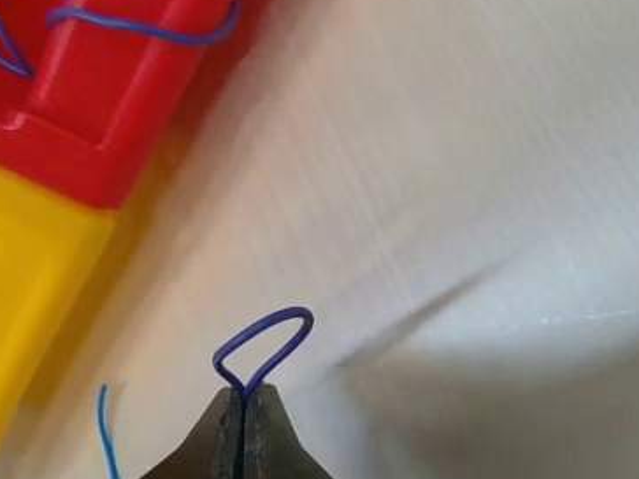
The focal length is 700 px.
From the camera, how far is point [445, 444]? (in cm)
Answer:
Approximately 14.4cm.
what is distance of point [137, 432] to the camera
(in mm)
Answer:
Approximately 199mm.
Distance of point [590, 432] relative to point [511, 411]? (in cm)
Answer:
Approximately 1.5cm.
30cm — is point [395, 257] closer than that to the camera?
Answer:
Yes.
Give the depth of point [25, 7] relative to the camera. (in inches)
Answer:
Approximately 7.5in.
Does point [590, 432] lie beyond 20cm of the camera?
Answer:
No.
